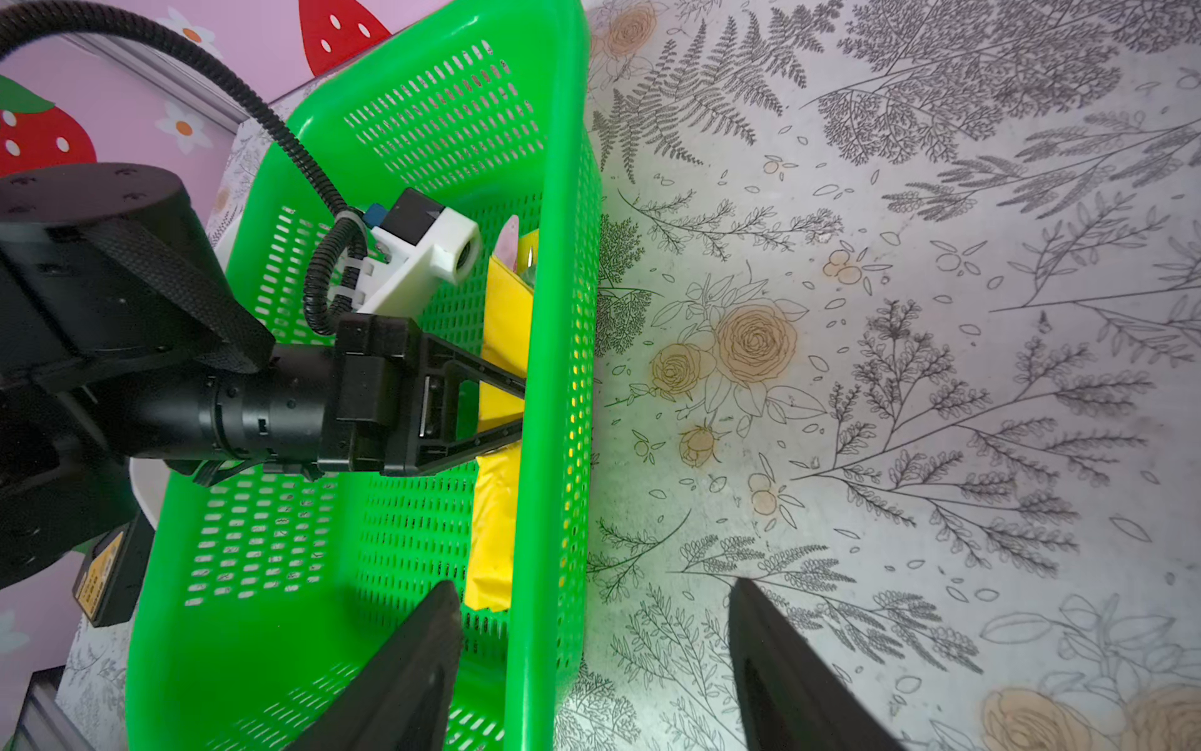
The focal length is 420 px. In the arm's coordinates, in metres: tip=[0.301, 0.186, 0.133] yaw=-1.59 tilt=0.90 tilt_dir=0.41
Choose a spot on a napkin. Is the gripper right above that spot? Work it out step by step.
Napkin: pixel (498, 520)
Where the gripper would land: (709, 561)
Error right in the picture ~ -0.102 m
Error up in the picture ~ 0.017 m
Picture right, in the arm's axes = (cos(yaw), sin(yaw)) = (cos(-1.59), sin(-1.59)) = (-0.019, -1.000)
Picture up, in the arm's axes = (-sin(yaw), cos(yaw)) = (1.000, -0.019)
Move = error right * picture right + error up * picture up = -0.102 * (-0.019, -1.000) + 0.017 * (1.000, -0.019) = (0.019, 0.102) m
Goal = tip + move = (0.301, 0.186) + (0.019, 0.102) = (0.320, 0.288) m
Distance to move = sqrt(0.019**2 + 0.102**2) = 0.104 m
Lined up (within 0.02 m)? 0.104 >= 0.02, so no
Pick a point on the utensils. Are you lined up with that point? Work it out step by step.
Utensils: pixel (510, 240)
Where the gripper would land: (709, 561)
Error right in the picture ~ -0.094 m
Error up in the picture ~ 0.166 m
Picture right, in the arm's axes = (cos(yaw), sin(yaw)) = (cos(-1.59), sin(-1.59)) = (-0.019, -1.000)
Picture up, in the arm's axes = (-sin(yaw), cos(yaw)) = (1.000, -0.019)
Move = error right * picture right + error up * picture up = -0.094 * (-0.019, -1.000) + 0.166 * (1.000, -0.019) = (0.168, 0.091) m
Goal = tip + move = (0.301, 0.186) + (0.168, 0.091) = (0.469, 0.277) m
Distance to move = sqrt(0.168**2 + 0.091**2) = 0.191 m
Lined up (within 0.02 m)? 0.191 >= 0.02, so no
